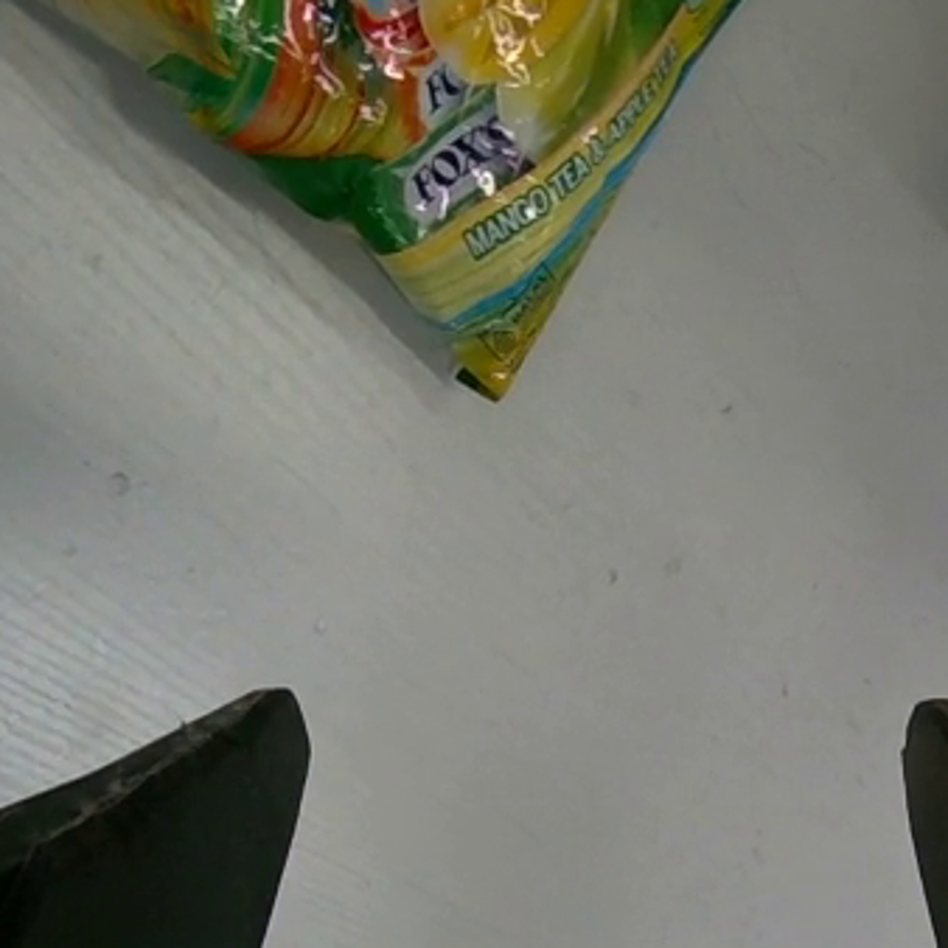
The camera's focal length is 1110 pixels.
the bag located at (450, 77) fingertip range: 128 mm
